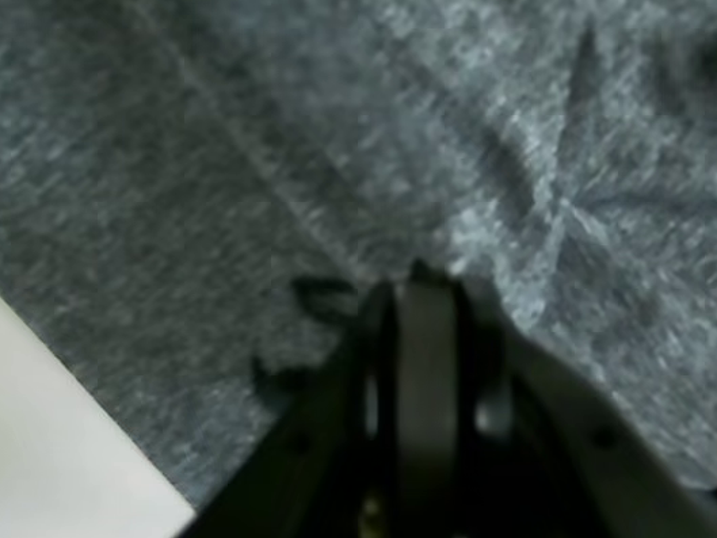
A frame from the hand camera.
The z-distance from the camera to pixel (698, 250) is 7.5 inches.
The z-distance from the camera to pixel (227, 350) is 7.6 inches.
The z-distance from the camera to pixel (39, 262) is 7.6 inches.
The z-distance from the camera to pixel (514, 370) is 3.7 inches.
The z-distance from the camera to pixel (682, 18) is 7.3 inches.
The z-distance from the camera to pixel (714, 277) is 7.5 inches.
